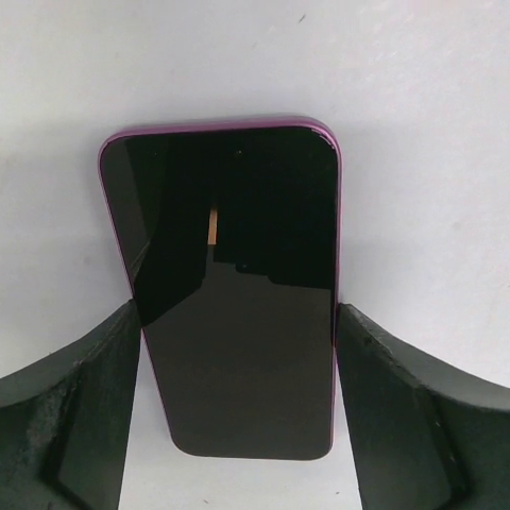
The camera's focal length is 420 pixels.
the purple phone seen at [225, 207] width (real) = 6.9 cm
the purple phone seen at [225, 207] depth estimate = 12.5 cm
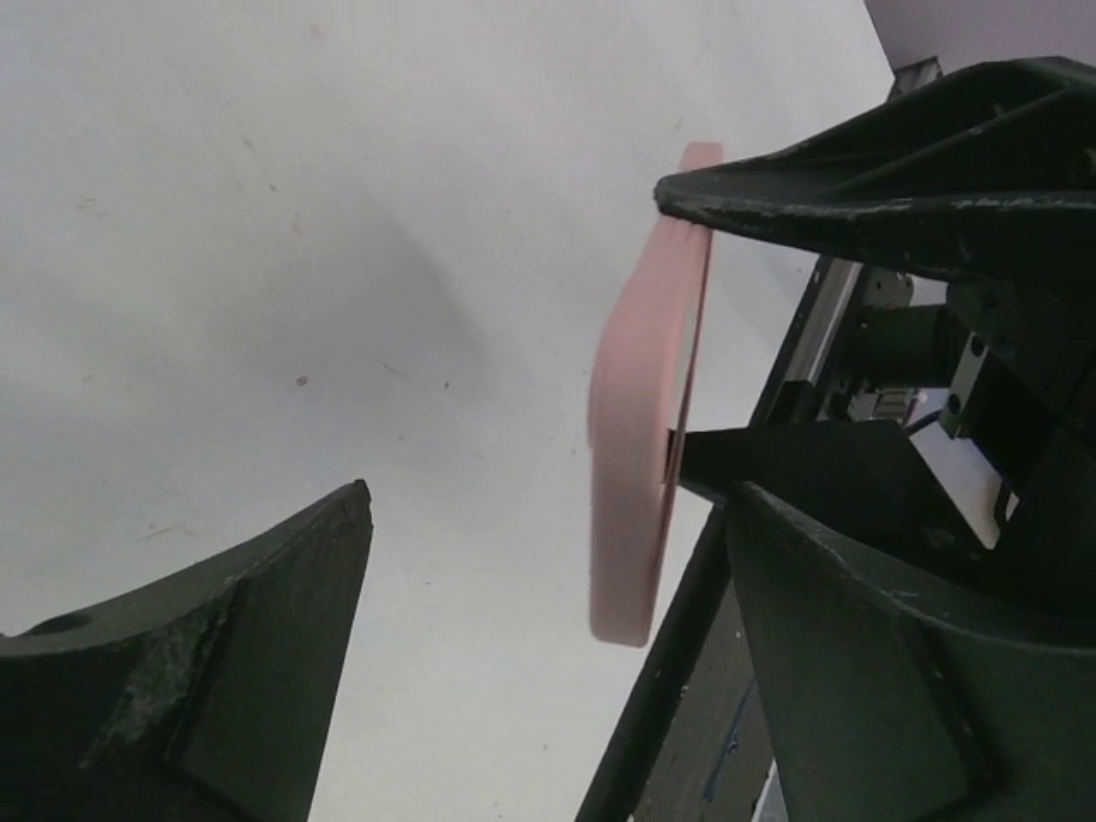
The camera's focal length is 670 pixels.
the pink phone case seen at [653, 329] width (real) = 1.3 cm
the pink phone case seen at [653, 329] depth estimate = 10.7 cm
